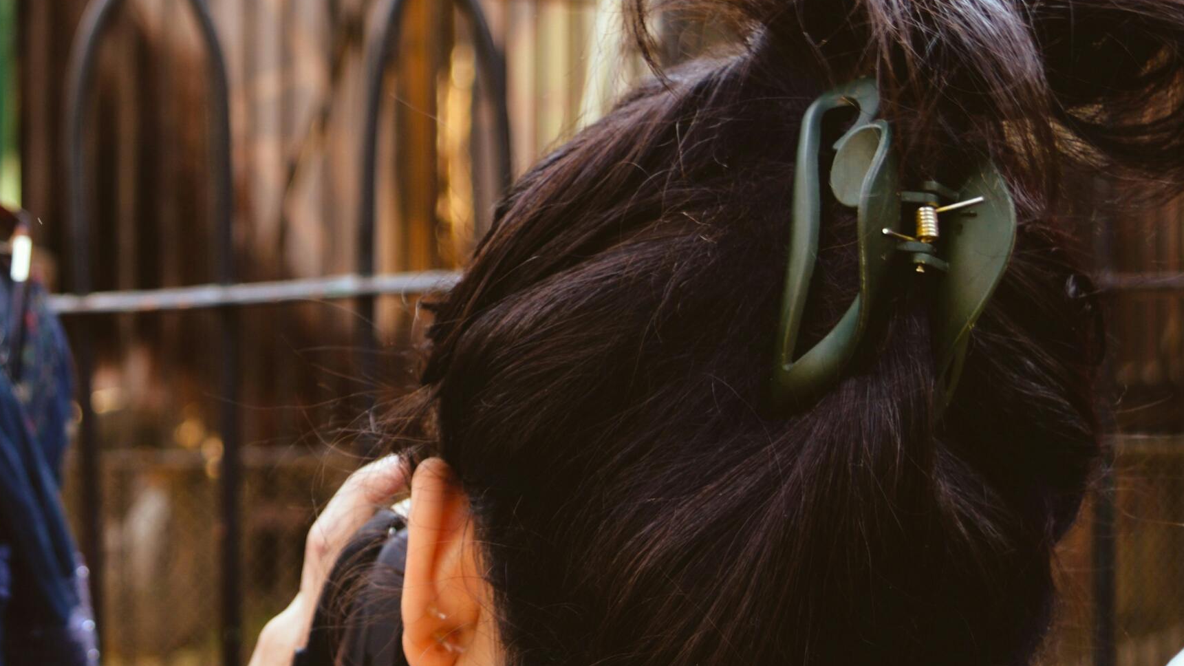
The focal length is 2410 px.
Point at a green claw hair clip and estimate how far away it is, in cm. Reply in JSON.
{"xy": [881, 241], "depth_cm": 76.8}
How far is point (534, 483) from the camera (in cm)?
80.0
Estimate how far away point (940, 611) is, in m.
0.787
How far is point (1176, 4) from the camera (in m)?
0.795
